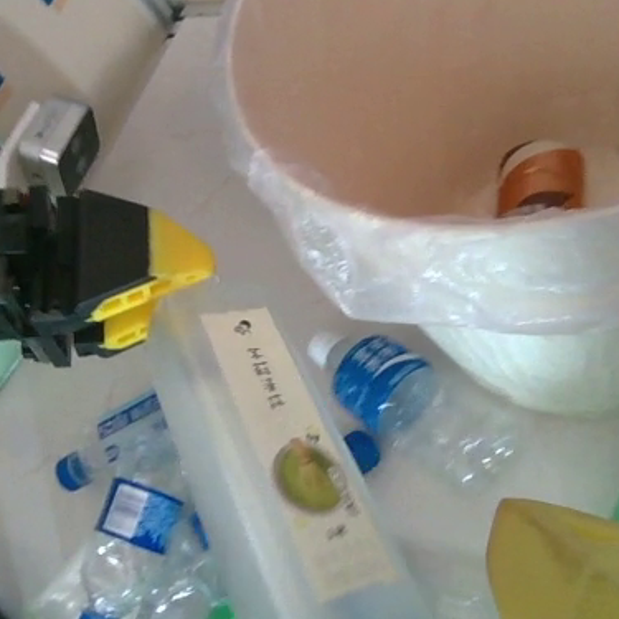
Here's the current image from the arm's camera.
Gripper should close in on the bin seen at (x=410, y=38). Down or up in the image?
up

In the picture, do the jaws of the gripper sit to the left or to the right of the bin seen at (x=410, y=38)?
left

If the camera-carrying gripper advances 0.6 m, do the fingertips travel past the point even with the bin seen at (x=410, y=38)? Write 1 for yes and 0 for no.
1

